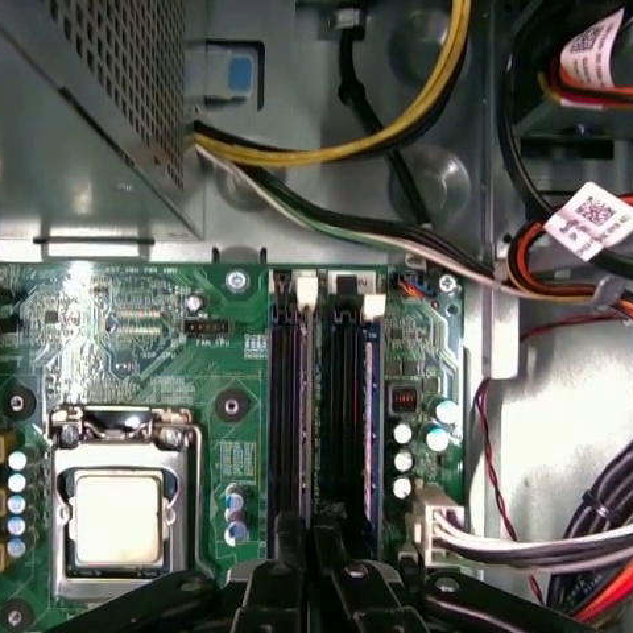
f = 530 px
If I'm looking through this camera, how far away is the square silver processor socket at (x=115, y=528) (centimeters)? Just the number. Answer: 17.6
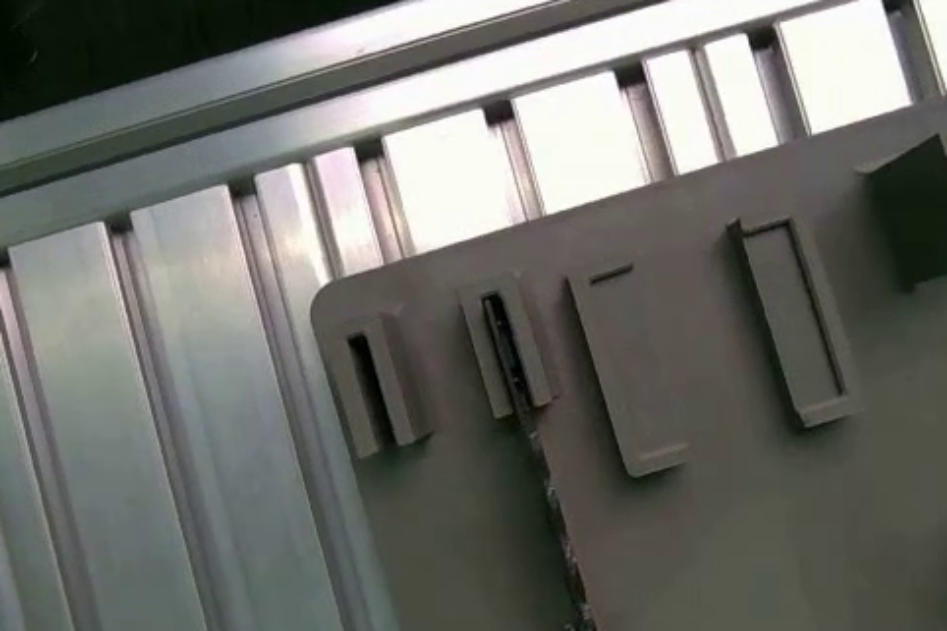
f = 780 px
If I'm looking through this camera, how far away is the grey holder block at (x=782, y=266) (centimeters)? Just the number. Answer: 20.6
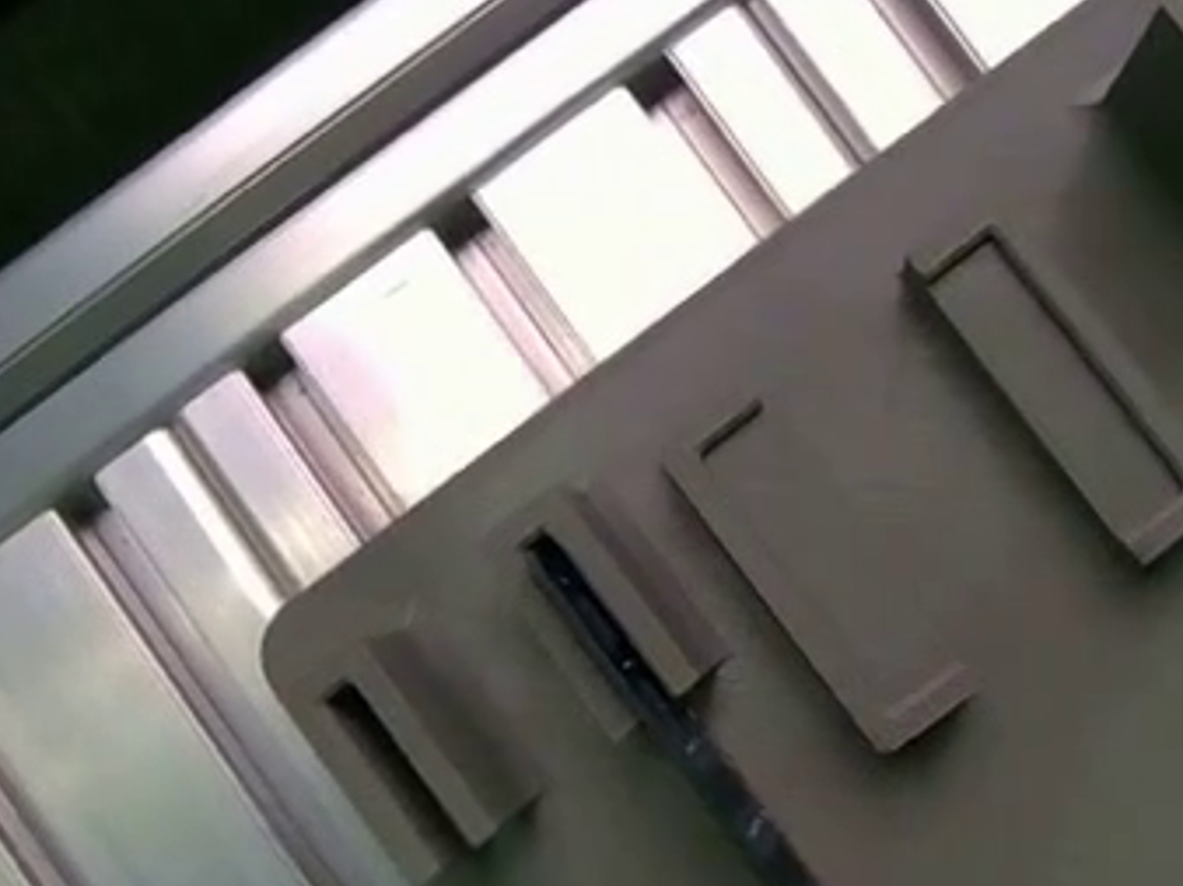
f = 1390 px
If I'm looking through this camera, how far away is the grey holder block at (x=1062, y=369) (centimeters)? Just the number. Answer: 20.7
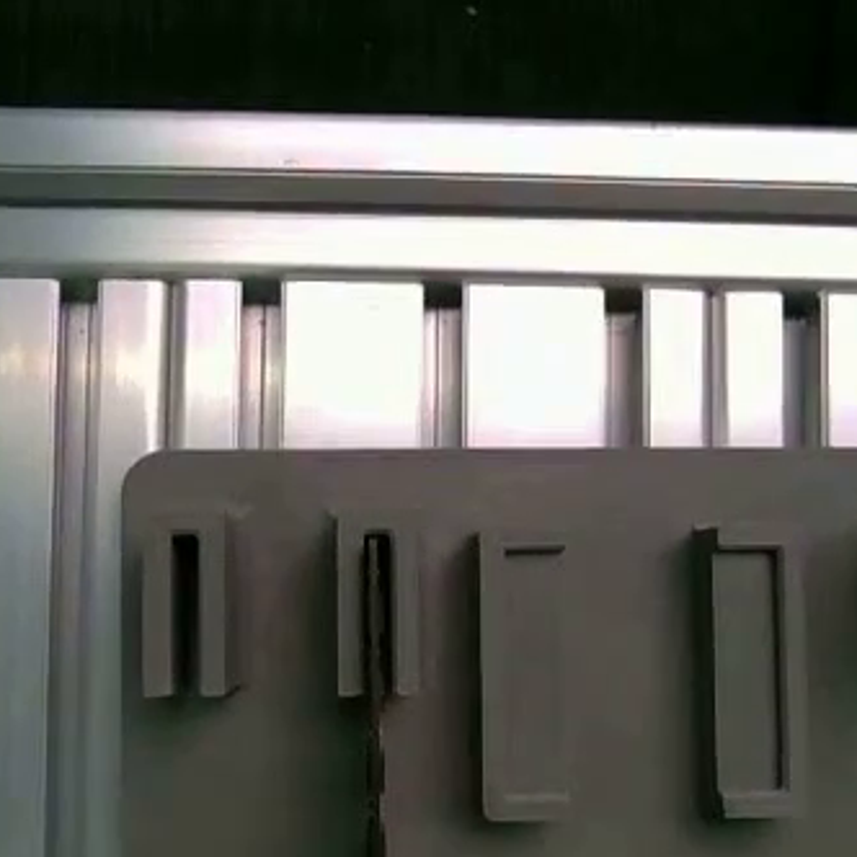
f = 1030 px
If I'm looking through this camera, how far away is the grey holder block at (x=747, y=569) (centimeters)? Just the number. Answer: 20.5
